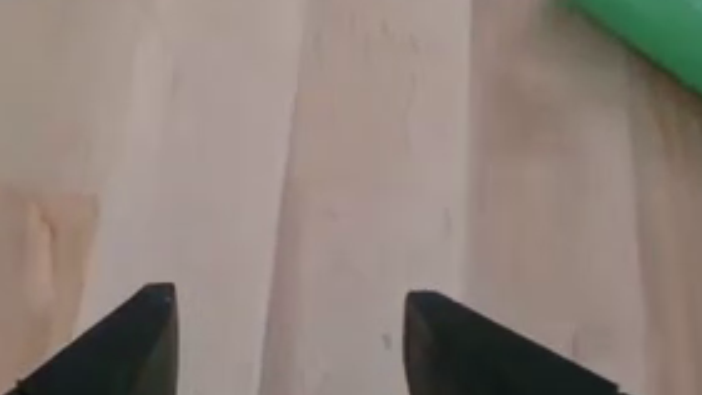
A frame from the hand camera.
Prompt: What distance is there between the spot at (440, 143) and the spot at (638, 208) (cm)?
Response: Best guess: 5.3 centimetres.

Prompt: Need to know if the spot at (121, 386) is further from the camera than the spot at (440, 143).
Response: No.

Prompt: At what distance from the camera does the spot at (638, 208) appear (cm)?
Response: Maybe 22.4 centimetres.

Prompt: i need the depth for the spot at (545, 13)
Report lengths in cm.
Response: It's roughly 24.1 centimetres from the lens.

